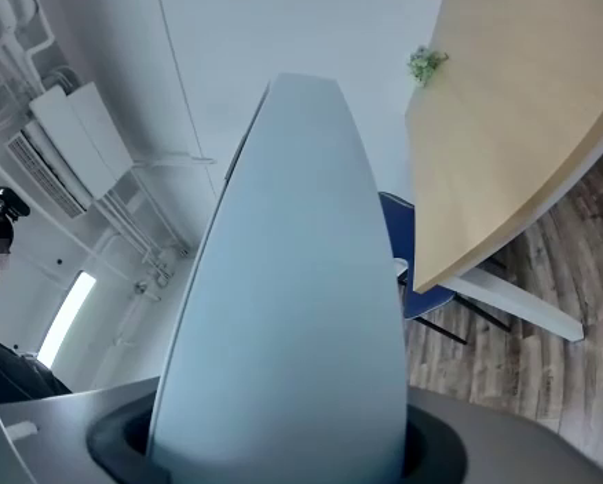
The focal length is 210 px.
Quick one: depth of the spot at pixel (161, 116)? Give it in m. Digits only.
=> 1.44
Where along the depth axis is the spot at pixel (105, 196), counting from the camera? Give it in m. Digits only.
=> 1.65
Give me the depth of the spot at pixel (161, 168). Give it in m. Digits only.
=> 1.94
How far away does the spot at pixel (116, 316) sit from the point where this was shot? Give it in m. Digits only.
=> 2.13
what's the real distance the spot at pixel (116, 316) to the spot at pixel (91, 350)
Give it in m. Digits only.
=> 0.62
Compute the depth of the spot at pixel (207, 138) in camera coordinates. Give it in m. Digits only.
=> 1.55
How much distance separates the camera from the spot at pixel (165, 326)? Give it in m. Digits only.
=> 2.43
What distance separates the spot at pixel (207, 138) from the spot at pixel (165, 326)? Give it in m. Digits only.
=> 2.52
